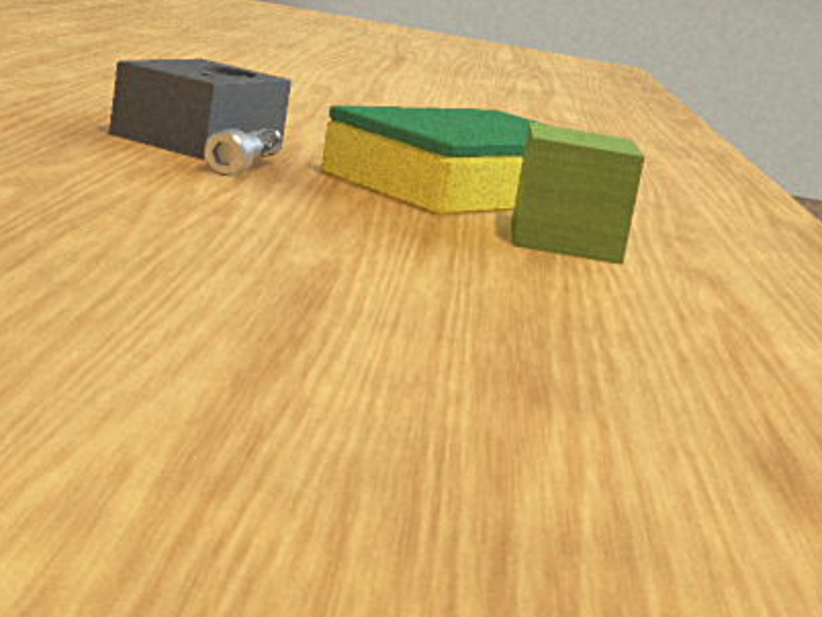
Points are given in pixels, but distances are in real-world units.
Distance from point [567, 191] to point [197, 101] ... 16.9 centimeters
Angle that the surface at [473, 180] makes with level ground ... 90 degrees
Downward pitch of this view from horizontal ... 17 degrees
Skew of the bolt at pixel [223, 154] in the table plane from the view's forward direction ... 15 degrees
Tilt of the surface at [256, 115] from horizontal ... 90 degrees
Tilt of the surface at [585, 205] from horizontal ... 90 degrees
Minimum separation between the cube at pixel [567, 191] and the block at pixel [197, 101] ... 12.9 centimeters
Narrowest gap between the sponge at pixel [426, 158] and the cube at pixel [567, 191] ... 1.3 centimeters
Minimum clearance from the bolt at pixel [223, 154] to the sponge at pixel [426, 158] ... 1.9 centimeters
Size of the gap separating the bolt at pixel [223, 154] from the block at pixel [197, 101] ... 0.9 centimeters
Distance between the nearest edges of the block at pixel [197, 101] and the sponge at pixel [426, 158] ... 3.8 centimeters
